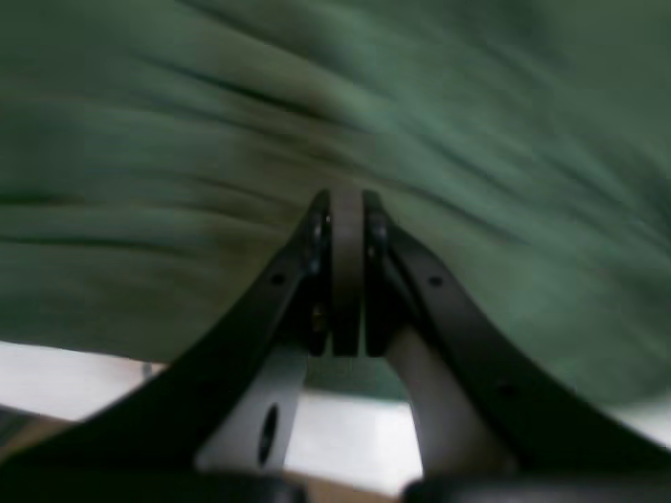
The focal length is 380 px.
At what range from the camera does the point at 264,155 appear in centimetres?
16.6

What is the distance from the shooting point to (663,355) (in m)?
0.190

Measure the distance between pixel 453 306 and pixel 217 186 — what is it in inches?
5.04

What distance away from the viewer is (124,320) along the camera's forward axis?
185 millimetres

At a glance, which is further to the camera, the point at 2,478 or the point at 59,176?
the point at 59,176

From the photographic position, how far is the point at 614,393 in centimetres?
19.5

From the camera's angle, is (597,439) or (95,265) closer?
(597,439)

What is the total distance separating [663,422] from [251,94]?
0.886 ft

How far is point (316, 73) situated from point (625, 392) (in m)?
0.223

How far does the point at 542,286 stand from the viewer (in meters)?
0.180

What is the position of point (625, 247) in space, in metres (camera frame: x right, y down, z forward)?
(0.139, -0.002, 0.176)

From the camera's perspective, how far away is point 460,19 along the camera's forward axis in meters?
0.153

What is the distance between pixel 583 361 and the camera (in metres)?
0.190

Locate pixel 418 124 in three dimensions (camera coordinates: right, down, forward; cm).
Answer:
(3.6, -5.5, 16.2)

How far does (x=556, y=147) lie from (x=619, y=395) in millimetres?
137

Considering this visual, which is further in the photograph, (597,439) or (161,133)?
(161,133)

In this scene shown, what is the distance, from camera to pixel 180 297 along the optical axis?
0.182m

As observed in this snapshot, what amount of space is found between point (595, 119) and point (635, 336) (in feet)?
0.366

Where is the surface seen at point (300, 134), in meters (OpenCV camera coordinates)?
(-0.014, -0.050, 0.164)

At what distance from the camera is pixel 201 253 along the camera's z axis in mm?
177

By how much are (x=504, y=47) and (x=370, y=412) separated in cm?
18.2
